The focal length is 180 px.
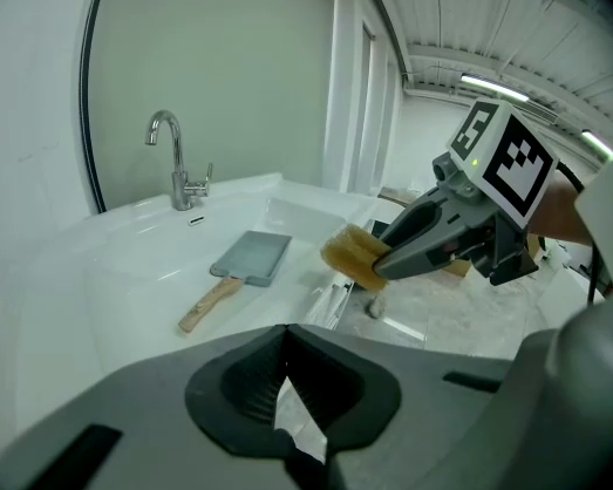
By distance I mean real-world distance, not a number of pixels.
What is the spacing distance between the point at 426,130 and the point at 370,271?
4.65 m

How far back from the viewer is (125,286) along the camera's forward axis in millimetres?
278

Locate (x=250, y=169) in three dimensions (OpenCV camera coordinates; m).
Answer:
(-0.288, -0.400, 0.851)

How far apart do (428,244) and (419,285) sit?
5.742ft

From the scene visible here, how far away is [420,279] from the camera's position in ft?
5.36

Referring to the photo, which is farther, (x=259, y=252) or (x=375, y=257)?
(x=259, y=252)

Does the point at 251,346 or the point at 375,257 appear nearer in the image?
the point at 251,346

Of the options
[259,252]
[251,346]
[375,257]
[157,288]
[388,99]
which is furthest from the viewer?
[388,99]

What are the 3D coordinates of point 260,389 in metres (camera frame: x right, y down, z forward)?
(-0.021, 0.075, 0.075)

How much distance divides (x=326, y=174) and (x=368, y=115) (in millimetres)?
1295

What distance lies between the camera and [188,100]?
45.1 cm

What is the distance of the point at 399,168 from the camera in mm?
3723

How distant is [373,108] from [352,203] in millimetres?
2175

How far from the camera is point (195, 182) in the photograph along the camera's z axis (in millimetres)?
419

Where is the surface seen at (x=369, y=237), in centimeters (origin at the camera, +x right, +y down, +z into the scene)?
(7.0, -0.8, 19.4)

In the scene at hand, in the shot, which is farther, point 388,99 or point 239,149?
point 388,99

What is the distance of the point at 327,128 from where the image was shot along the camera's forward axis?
1364 millimetres

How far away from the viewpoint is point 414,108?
3020 millimetres

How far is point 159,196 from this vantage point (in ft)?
1.33

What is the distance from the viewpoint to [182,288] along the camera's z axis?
362mm

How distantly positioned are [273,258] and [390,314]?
1122 mm

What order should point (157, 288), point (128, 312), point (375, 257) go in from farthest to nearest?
1. point (157, 288)
2. point (128, 312)
3. point (375, 257)

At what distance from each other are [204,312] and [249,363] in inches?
10.70
